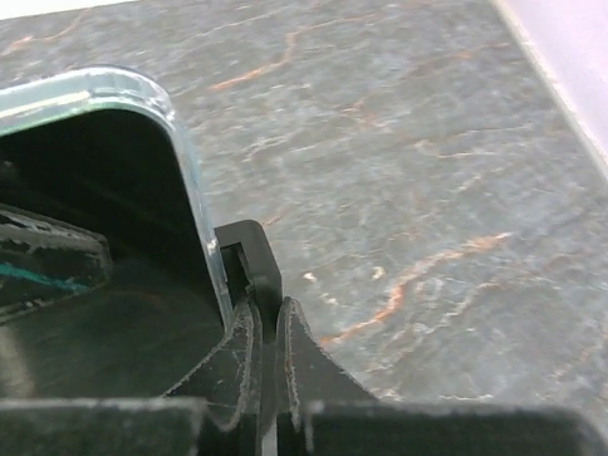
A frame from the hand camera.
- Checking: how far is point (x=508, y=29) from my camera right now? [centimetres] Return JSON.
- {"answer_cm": 49.5}
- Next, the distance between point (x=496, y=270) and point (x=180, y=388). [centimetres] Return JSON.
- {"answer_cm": 30.4}
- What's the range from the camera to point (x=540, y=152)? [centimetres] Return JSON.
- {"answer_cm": 40.4}
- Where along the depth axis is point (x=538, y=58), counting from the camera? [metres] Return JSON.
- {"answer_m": 0.534}
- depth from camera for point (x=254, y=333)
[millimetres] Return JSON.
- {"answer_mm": 112}
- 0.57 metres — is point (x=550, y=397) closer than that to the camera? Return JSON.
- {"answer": true}
